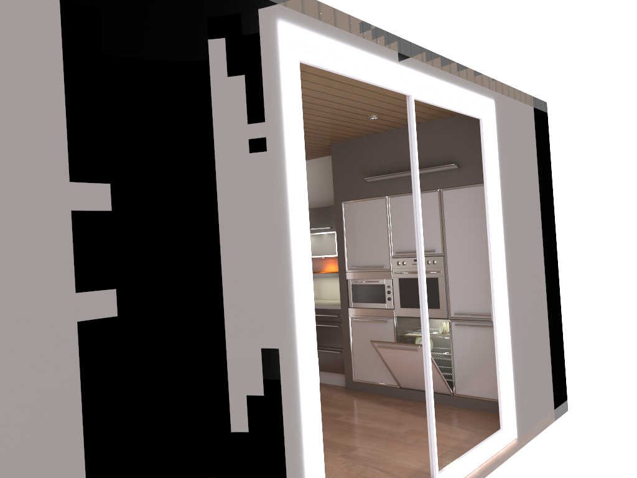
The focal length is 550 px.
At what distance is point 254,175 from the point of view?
238cm

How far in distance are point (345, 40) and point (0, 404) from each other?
2.28 m

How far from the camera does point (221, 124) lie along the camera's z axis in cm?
226

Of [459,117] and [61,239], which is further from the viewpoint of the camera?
[459,117]

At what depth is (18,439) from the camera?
1.62 meters

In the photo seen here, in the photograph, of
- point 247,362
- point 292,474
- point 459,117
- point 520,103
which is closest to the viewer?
point 247,362

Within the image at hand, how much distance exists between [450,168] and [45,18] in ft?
12.8

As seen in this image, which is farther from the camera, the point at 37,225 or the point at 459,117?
the point at 459,117

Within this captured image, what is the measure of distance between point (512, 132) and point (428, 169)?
875 millimetres

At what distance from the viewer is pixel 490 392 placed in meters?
4.93

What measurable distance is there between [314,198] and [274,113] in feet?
15.0

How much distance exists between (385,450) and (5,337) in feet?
10.6

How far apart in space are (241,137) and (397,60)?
1398 mm

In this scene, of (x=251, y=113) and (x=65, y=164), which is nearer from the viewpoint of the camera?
(x=65, y=164)

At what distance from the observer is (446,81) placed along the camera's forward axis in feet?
12.3

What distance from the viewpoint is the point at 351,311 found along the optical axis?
19.5 ft

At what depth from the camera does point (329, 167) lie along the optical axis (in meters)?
6.88

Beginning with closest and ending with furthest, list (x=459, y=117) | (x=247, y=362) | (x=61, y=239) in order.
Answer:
(x=61, y=239) → (x=247, y=362) → (x=459, y=117)

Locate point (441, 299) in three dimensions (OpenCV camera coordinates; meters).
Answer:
(1.17, 0.57, 5.22)

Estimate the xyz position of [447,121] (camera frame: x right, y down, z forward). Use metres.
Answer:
(1.20, -1.09, 5.13)

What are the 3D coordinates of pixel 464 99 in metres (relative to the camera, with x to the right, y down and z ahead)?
(1.04, -1.00, 3.95)

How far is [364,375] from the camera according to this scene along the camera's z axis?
5862 millimetres

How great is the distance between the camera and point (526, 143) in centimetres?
476
